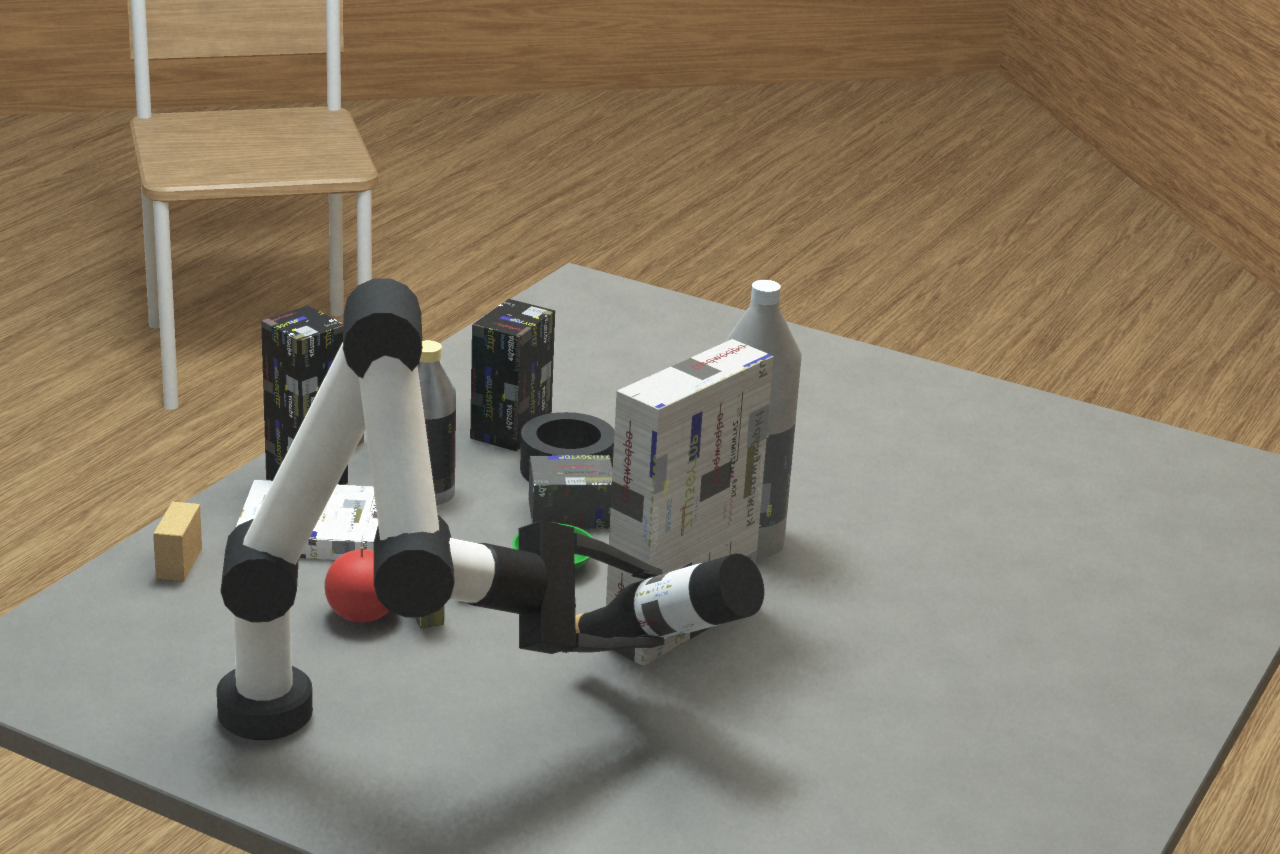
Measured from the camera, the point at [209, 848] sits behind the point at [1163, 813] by 3.5 feet.
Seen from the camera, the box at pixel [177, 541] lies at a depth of 7.7 feet.
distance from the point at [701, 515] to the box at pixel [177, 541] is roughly 1.8 feet
